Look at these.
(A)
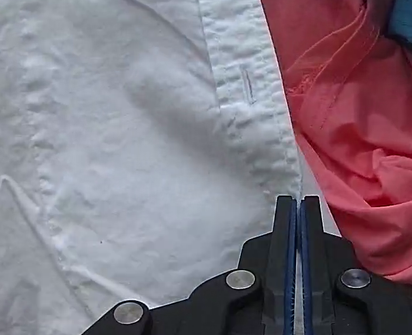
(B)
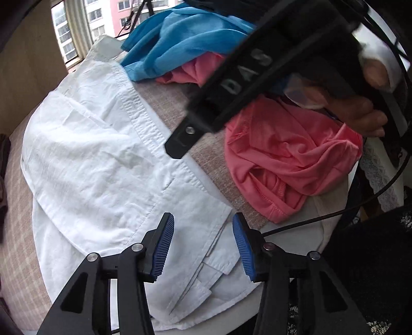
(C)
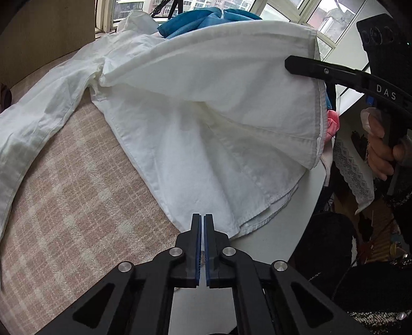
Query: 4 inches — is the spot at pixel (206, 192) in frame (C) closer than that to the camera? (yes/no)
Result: No
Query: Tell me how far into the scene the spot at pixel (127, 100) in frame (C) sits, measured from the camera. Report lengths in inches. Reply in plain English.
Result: Roughly 6.3 inches from the viewpoint.
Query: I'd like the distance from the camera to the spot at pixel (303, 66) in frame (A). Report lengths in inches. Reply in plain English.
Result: 5.6 inches, roughly.
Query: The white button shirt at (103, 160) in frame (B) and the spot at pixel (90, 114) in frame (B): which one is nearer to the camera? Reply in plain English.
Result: The white button shirt at (103, 160) in frame (B) is in front.
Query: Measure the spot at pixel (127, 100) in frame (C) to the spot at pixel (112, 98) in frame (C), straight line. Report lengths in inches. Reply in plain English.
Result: Roughly 0.8 inches in a straight line.
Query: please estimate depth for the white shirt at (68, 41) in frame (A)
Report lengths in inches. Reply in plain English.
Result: 5.1 inches.
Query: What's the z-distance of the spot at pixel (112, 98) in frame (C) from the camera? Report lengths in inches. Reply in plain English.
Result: 6.3 inches or so.
